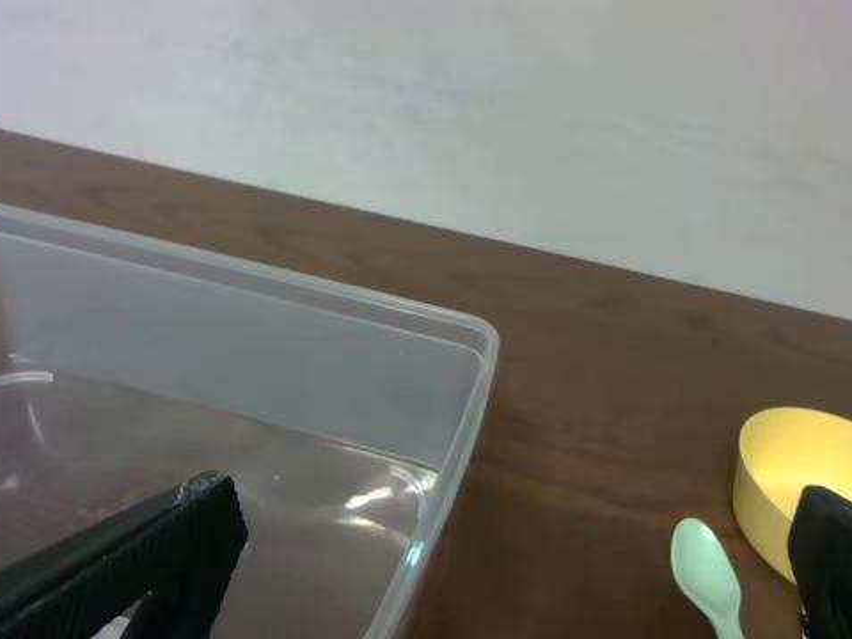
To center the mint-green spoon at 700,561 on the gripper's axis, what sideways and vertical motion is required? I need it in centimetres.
9.8 centimetres to the right / 16.5 centimetres down.
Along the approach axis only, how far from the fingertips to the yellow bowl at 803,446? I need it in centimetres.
Approximately 22.4 centimetres.
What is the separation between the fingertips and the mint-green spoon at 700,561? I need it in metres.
Approximately 0.240 metres.
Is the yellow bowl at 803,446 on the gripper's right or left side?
Right.
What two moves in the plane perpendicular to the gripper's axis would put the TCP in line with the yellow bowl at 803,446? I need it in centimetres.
18.4 centimetres to the right / 15.2 centimetres down.
